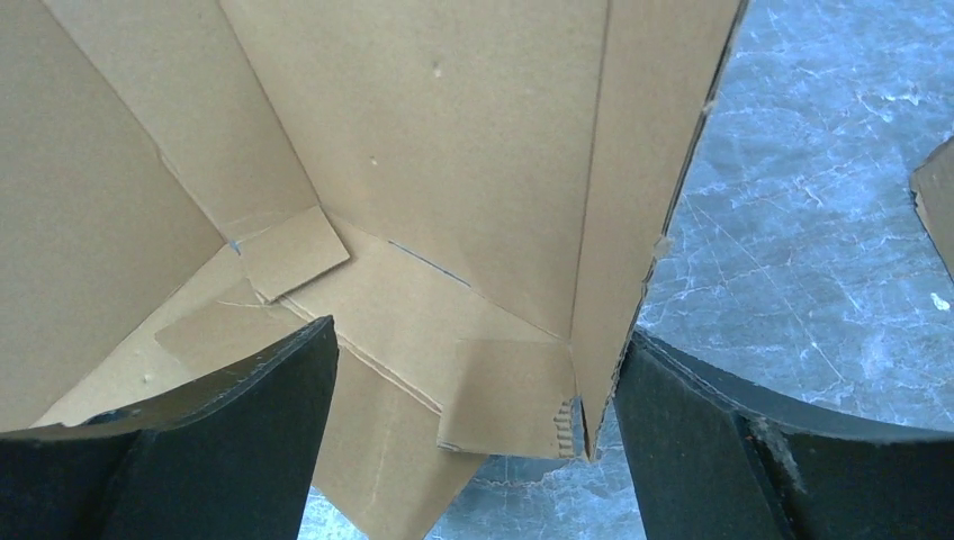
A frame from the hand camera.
The paper box seen at (398, 165) is fixed in place; which horizontal direction should the cardboard seen at (932, 179) be shifted to reach it? Return JSON.

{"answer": "left"}

gripper goes 15 cm forward, fingertips past the paper box seen at (398, 165)? Return JSON.

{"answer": true}

